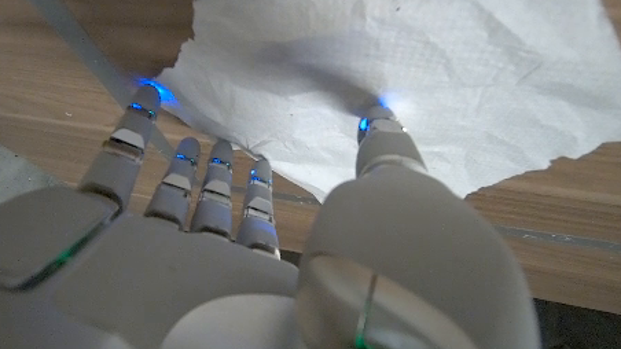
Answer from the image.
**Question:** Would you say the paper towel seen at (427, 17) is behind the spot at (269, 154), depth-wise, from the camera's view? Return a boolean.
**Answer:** false

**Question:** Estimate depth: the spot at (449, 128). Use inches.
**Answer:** 6.2

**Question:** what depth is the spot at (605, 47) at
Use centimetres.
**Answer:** 11.4

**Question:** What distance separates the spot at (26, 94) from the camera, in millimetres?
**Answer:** 193

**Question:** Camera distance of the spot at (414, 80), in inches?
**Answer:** 5.1

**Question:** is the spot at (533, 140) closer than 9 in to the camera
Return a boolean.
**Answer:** true

